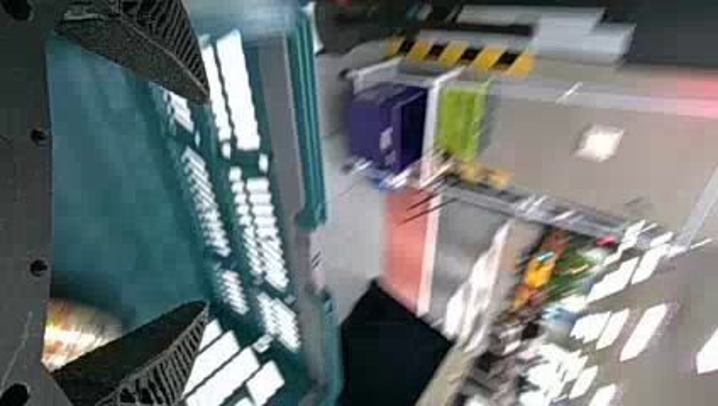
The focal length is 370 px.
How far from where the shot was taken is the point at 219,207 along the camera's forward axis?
0.410 meters

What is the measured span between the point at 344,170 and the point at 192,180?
179.4cm

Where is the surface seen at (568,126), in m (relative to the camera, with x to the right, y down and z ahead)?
(0.994, -0.360, 1.733)

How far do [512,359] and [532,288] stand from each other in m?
1.256

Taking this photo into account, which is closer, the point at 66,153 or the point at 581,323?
the point at 66,153

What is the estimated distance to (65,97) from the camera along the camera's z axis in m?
0.339

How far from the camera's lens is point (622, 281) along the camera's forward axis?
5570 millimetres

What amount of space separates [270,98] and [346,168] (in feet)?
6.439

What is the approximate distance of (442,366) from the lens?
246.5 cm

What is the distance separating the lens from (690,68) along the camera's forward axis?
0.921 metres

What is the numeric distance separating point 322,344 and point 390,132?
1413 mm

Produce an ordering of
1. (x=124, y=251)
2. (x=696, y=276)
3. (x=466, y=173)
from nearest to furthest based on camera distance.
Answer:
(x=124, y=251)
(x=466, y=173)
(x=696, y=276)

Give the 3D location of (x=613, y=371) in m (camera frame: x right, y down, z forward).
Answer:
(3.350, 2.238, 4.773)

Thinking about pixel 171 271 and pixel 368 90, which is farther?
pixel 368 90

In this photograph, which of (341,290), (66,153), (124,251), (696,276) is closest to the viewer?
(66,153)

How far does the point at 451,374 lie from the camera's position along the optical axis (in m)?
2.609

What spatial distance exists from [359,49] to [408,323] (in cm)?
191.3

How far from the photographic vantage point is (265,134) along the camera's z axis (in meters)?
0.297

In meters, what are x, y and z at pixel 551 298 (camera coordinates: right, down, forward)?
(3.289, 1.665, 6.243)

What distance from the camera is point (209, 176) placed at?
392 mm

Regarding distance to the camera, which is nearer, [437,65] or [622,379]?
[437,65]

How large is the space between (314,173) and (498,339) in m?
6.813

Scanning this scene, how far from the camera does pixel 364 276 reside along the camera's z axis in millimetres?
2910
